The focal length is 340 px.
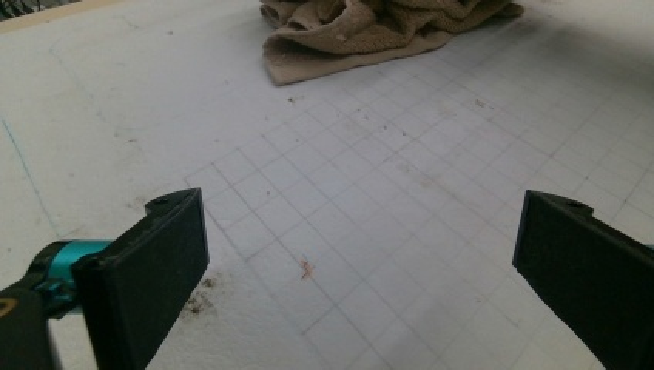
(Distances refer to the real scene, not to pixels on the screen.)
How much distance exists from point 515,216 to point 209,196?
18.4cm

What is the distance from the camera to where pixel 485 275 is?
17.5cm

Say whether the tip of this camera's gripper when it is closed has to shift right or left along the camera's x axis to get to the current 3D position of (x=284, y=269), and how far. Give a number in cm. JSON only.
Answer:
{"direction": "left", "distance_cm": 3.2}

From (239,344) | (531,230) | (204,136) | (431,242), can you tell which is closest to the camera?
(531,230)

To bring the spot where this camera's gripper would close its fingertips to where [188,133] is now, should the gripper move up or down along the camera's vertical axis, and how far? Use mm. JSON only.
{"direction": "up", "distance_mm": 44}

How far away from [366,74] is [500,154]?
0.125 meters

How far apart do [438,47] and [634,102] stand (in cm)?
16.4

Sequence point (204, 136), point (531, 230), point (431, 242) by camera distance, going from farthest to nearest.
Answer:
point (204, 136)
point (431, 242)
point (531, 230)

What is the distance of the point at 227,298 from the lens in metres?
0.164

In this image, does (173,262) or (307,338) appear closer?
(173,262)

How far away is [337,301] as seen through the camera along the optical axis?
164mm

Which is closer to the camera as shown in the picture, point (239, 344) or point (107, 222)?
point (239, 344)

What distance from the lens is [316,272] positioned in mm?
173

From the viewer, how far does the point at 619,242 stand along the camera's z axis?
0.067 meters

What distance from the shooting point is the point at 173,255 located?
0.254 feet

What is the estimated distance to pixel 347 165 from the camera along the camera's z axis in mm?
219

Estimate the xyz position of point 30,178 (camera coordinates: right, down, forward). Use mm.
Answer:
(-184, -4, 205)

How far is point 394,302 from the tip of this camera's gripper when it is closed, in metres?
0.076

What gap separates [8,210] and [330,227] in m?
0.185

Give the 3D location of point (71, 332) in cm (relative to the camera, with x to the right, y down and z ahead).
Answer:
(-11.6, 6.7, 15.1)

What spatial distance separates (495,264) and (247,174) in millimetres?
153

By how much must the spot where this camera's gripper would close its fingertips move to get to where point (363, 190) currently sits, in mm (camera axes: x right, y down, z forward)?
(13, -4, 94)

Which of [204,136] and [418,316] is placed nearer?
[418,316]

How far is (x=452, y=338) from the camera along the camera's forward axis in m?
0.155

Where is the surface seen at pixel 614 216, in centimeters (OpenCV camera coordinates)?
(17.4, 1.9, 20.1)

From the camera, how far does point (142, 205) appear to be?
195 millimetres

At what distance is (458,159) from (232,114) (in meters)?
0.164
